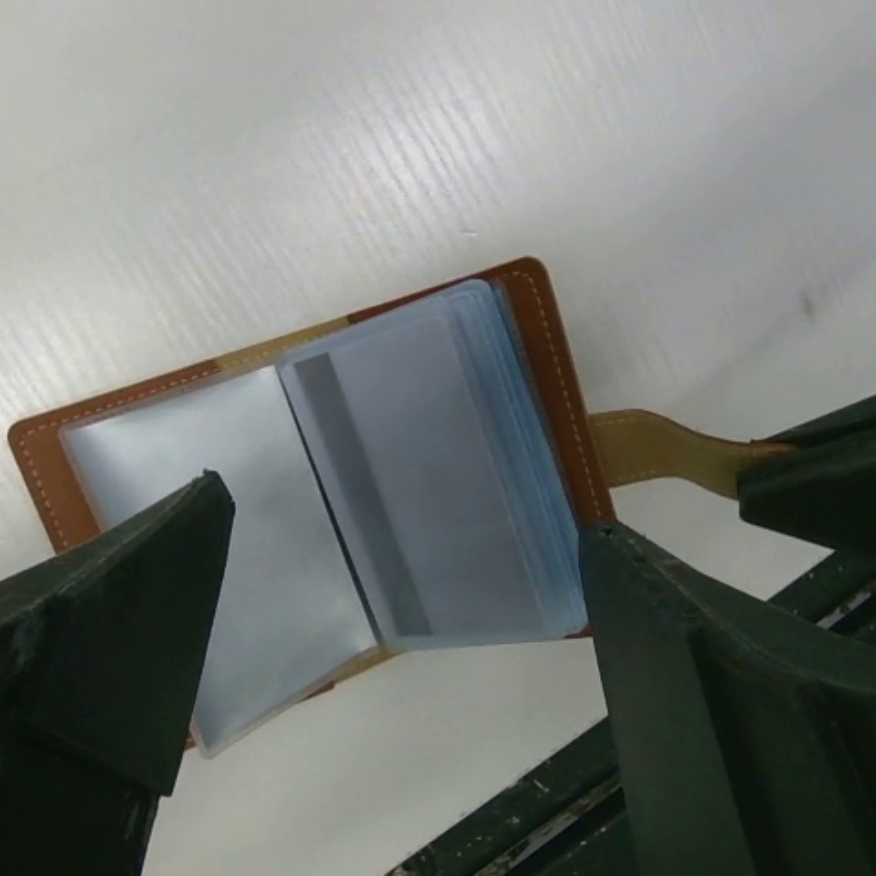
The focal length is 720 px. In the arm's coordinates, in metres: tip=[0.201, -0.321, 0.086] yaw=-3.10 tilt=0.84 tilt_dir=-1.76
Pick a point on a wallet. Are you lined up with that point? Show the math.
Wallet: at (411, 455)
Going straight down, the gripper lands at: (357, 501)
Gap right in the image ≈ 0.013 m
Gap up in the image ≈ 0.013 m
Image right, in the arm's axes = (cos(yaw), sin(yaw)) = (cos(-3.10), sin(-3.10)) = (-0.999, -0.042)
Image up, in the arm's axes = (-sin(yaw), cos(yaw)) = (0.042, -0.999)
Move = gap right × image right + gap up × image up = 0.013 × (-0.999, -0.042) + 0.013 × (0.042, -0.999) = (-0.012, -0.014) m
Target = tip + move = (0.201, -0.321) + (-0.012, -0.014) = (0.189, -0.335) m
Distance to move = √((-0.012)² + (-0.014)²) = 0.018 m
Lined up (within 0.02 m)? 0.018 < 0.02, so yes
